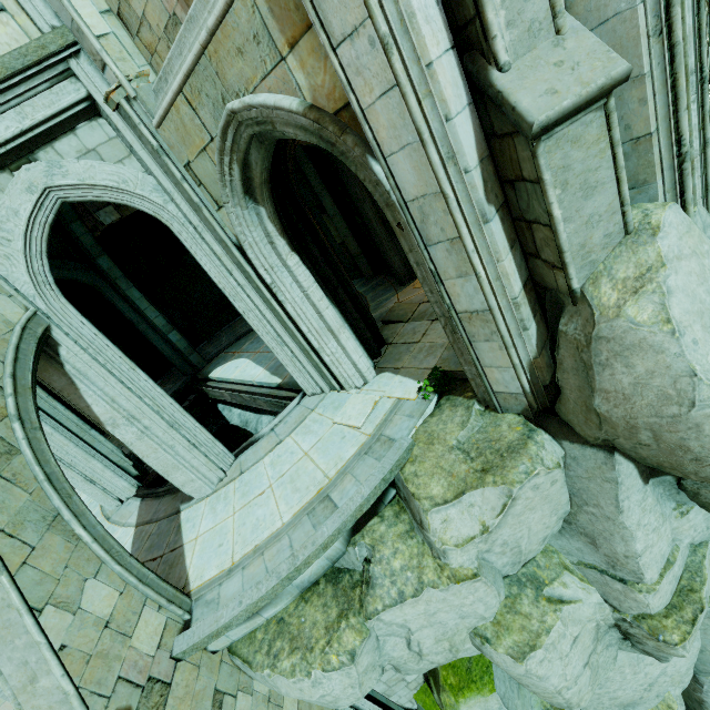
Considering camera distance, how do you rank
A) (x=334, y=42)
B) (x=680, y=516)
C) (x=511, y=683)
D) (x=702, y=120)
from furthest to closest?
(x=511, y=683) → (x=702, y=120) → (x=680, y=516) → (x=334, y=42)

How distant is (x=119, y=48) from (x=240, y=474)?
7353mm

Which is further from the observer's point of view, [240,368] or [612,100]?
[240,368]

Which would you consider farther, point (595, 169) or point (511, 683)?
point (511, 683)

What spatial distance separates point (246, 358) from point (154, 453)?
6524mm

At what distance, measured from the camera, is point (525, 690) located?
7523 millimetres

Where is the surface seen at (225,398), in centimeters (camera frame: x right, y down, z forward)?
(-472, 160, 1296)

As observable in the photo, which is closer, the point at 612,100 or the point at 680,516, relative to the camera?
the point at 612,100

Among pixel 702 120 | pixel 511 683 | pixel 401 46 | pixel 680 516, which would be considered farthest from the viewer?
pixel 511 683

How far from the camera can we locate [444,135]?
3.25m

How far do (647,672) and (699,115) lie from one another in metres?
9.93

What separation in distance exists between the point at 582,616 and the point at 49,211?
1006 centimetres

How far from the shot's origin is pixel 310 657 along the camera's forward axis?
480 cm

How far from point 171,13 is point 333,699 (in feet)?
30.2

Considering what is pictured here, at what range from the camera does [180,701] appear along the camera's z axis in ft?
15.4

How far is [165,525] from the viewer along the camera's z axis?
7.50 m

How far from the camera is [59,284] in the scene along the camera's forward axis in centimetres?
1441

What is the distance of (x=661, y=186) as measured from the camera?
11.6ft

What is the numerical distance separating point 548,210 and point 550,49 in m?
1.23

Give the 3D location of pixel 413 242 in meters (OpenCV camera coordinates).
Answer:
(0.68, -1.32, 4.17)

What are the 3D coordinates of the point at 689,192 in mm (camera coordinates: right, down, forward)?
(3353, -1629, 3559)

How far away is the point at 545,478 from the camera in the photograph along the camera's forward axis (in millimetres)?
4426

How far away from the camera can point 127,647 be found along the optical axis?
4469 mm
